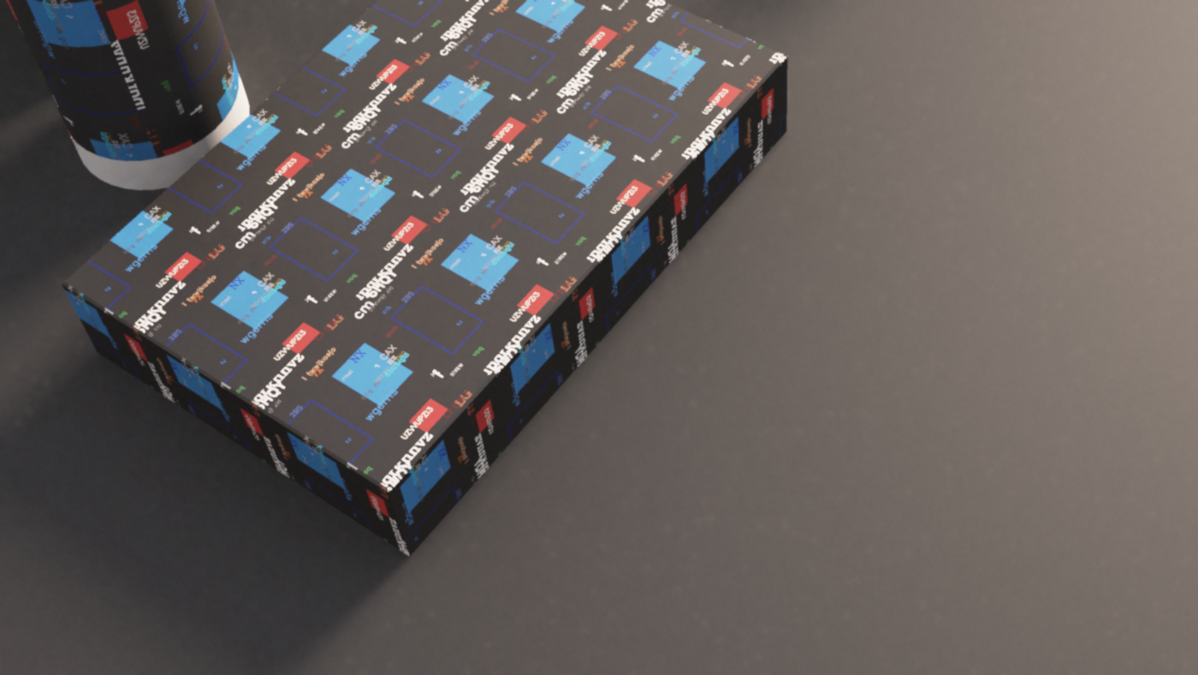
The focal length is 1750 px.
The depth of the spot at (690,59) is 577mm.
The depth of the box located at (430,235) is 540mm.
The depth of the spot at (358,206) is 550mm.
